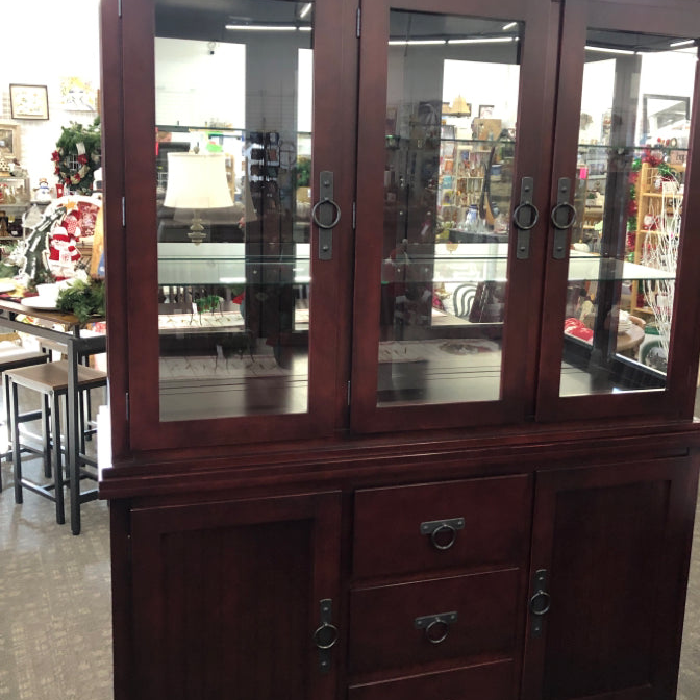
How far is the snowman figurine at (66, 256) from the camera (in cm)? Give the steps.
Edge pixels: (61, 225), (61, 279)
True size ~ 24.7 cm
Size in the image = 279 - 225 = 54 px
Focal length ~ 820 px
Depth = focal length * true size / size in the image = 820 * 24.7 / 54 = 375.1 cm
